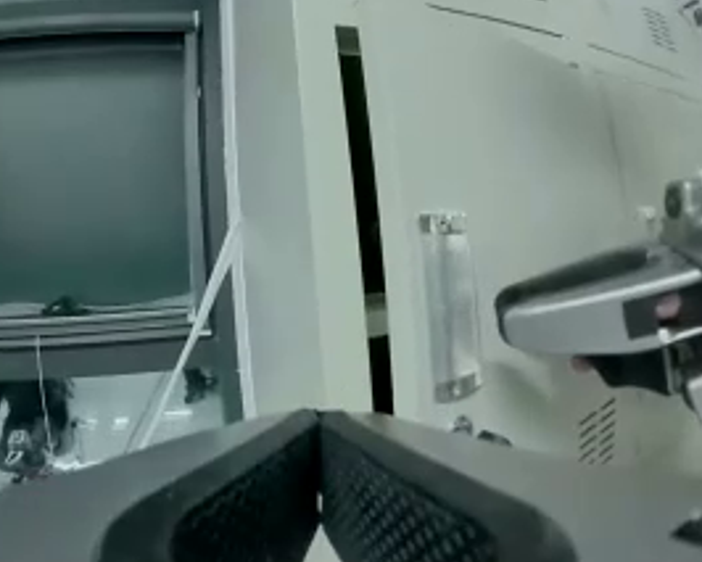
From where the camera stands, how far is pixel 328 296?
24.7 centimetres

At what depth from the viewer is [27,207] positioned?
0.854m

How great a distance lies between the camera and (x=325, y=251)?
0.247 meters

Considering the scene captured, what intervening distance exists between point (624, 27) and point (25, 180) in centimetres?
129.9

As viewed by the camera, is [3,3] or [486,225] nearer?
[486,225]

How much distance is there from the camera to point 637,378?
235mm

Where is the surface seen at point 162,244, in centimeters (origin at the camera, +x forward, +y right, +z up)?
(99.6, -50.5, 9.1)

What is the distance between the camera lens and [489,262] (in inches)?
11.52

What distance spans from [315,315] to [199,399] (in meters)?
0.882

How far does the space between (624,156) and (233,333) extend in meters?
0.804

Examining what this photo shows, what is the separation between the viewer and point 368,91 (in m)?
0.257

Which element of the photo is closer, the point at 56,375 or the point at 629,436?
the point at 629,436

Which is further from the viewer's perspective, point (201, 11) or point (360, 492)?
point (201, 11)

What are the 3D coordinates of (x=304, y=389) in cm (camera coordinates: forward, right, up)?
(28.8, -3.3, -7.9)

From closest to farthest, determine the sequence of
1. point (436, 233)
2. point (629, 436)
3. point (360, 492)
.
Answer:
point (360, 492) < point (436, 233) < point (629, 436)

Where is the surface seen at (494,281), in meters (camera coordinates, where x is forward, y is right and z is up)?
(0.294, 0.107, -0.001)

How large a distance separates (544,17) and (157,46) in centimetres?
101.2

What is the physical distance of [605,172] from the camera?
35.1cm

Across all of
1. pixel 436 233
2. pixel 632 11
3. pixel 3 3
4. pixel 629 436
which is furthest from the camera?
pixel 3 3

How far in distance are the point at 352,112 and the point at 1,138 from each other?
3.644ft

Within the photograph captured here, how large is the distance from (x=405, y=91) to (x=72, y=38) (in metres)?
1.058

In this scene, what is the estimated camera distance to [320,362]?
0.252m

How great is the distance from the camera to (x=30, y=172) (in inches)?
33.15
